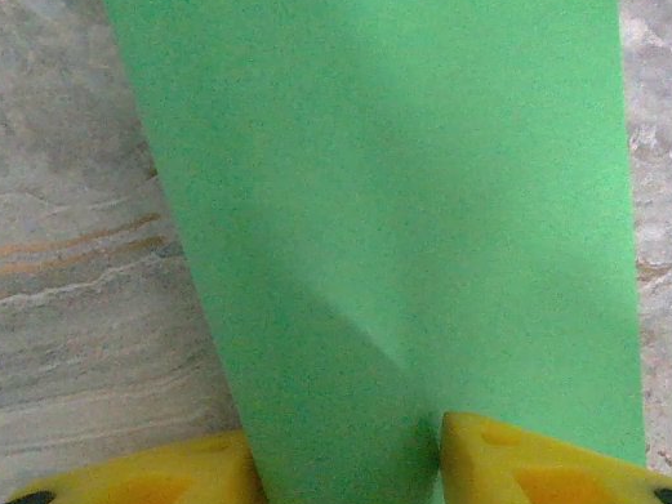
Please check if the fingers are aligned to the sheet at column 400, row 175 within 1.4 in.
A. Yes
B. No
B
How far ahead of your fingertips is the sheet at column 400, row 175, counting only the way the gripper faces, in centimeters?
1.2 cm
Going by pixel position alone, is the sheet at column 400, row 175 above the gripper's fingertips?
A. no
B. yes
B
